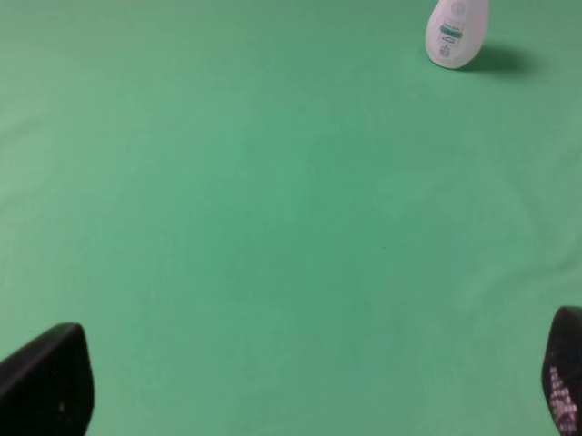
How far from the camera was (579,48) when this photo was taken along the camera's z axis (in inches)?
19.05

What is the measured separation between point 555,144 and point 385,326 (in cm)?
20.4

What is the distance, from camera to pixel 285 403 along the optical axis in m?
0.292

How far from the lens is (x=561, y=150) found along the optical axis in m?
0.409

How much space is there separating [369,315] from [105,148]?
22.6 centimetres

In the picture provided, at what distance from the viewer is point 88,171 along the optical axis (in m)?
0.392

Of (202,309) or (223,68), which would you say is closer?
(202,309)

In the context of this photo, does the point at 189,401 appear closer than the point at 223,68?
Yes

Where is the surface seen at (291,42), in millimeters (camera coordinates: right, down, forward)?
(1, -150, 481)

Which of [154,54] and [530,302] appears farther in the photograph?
[154,54]

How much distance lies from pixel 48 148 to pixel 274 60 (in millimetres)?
191

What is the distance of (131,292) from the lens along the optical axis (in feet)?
1.090

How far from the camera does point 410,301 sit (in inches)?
13.03

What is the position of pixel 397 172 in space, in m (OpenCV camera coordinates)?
(0.077, -0.031, 0.395)

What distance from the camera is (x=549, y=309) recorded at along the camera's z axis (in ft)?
1.080

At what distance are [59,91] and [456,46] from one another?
312 mm

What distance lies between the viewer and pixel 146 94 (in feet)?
1.442

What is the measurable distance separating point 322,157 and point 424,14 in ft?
0.658

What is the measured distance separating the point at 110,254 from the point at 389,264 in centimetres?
17.5

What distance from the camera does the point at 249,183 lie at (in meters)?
0.387

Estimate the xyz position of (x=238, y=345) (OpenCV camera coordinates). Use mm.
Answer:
(-29, 74, 312)
